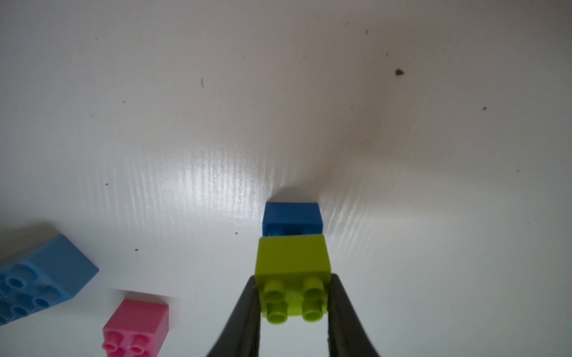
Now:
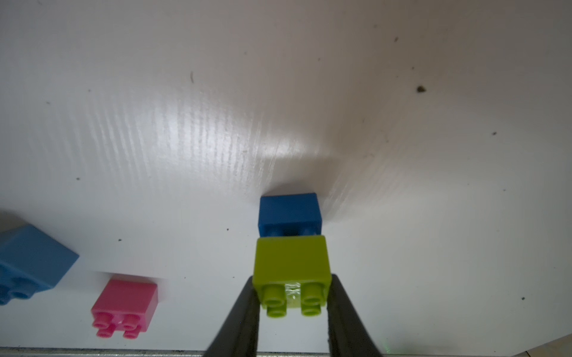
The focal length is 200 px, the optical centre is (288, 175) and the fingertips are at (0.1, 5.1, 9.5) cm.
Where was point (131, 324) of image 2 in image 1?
[140, 346]
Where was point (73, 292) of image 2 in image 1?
[88, 315]
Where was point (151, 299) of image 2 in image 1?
[161, 320]
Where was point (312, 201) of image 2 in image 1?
[314, 208]
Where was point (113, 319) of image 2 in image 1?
[123, 341]
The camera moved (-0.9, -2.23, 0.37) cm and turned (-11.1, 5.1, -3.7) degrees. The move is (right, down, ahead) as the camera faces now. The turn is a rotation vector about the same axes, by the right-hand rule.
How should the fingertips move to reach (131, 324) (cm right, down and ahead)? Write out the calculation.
Same point in image 1: (140, 346)
Lens distortion: small
Corrected for the turn = (140, 346) rotated by (11.1, -5.1, 3.7) degrees = (123, 287)
Disparity in y = 287 - 324 = -37 px
Pixels from centre = 287 - 175 = 112 px
Depth = (focal length × move down - pixels from centre × move ahead) / disparity = (200 × (-2.23) - 112 × 0.37) / (-37) = (-446 - 41.44) / (-37) = -487.44 / (-37) = 13.2 cm
Right of the camera ≈ -10.4 cm
Down from the camera ≈ 9.2 cm
Offset = (right, down, depth) - fingertips = (-10.4, 9.2, 13.2) - (0.1, 5.1, 9.5) = (-10.5, 4.1, 3.7) cm
Between the fingers? no
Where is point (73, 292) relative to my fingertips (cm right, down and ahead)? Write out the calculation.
Same point in image 1: (88, 315)
Lens distortion: small
Corrected for the turn = (88, 315) rotated by (11.1, -5.1, 3.7) degrees = (66, 261)
Disparity in y = 261 - 292 = -31 px
Pixels from centre = 261 - 175 = 86 px
Depth = (focal length × move down - pixels from centre × move ahead) / disparity = (200 × (-2.23) - 86 × 0.37) / (-31) = (-446 - 31.82) / (-31) = -477.82 / (-31) = 15.4 cm
Right of the camera ≈ -16.6 cm
Down from the camera ≈ 8.4 cm
Offset = (right, down, depth) - fingertips = (-16.6, 8.4, 15.4) - (0.1, 5.1, 9.5) = (-16.7, 3.3, 5.9) cm
Between the fingers? no
